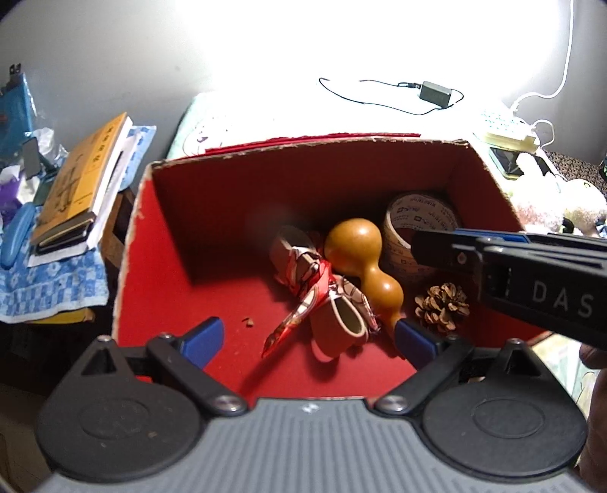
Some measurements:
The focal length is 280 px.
Out of the red box @ (159, 273) and the surface at (283, 299), closest to the camera is the red box @ (159, 273).
In this image, the depth of the surface at (200, 272) is roughly 29.6 centimetres.
Of the surface at (518, 174) and the surface at (511, 350), the more remote from the camera is the surface at (518, 174).
The depth of the surface at (334, 153) exceeds that of the surface at (509, 276) by 16.2 centimetres.
Seen from the camera, the surface at (170, 241) lies at a depth of 24.3 centimetres.
The 3D distance between the surface at (334, 153) and the surface at (200, 272) comes to 19.0 centimetres.
